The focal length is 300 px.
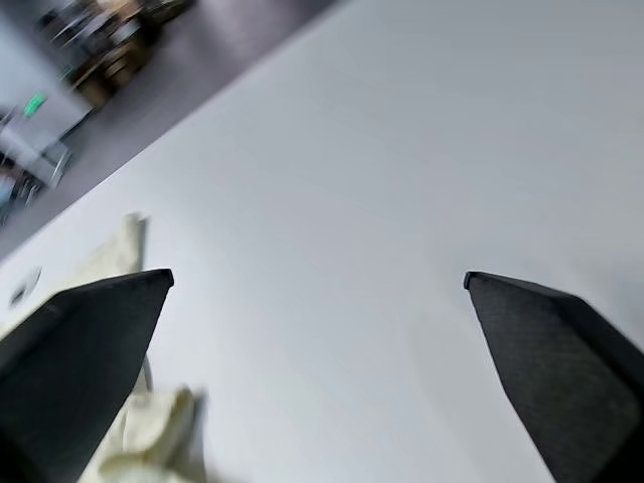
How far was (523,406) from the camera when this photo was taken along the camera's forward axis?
73 millimetres

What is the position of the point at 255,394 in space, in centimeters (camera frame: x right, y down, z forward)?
(-4.1, 8.2, 18.2)

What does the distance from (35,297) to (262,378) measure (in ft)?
1.291

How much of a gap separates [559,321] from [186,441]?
20.9 cm

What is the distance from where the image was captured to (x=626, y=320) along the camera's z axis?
0.121m

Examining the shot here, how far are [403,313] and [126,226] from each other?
35.2cm

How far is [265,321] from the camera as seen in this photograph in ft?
0.676

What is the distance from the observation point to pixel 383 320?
16.8 cm

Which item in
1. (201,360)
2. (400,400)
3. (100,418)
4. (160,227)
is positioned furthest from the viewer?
(160,227)

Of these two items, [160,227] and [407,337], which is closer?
[407,337]

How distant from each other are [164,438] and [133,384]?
13.4 centimetres

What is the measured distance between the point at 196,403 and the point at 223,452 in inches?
1.57

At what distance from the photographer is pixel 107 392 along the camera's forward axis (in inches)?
2.77

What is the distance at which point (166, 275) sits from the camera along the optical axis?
10.1 centimetres

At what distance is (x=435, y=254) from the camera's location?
173 mm

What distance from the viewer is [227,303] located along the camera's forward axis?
0.231 meters

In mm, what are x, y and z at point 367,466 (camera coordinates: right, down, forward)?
(20, 94, 138)

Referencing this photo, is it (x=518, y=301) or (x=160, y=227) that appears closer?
(x=518, y=301)

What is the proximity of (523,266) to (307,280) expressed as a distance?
0.123 metres

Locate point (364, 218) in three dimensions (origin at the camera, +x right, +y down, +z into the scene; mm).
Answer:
(28, -27, 209)

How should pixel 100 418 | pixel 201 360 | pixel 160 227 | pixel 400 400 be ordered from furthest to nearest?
1. pixel 160 227
2. pixel 201 360
3. pixel 400 400
4. pixel 100 418

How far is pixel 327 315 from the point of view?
18.6 cm
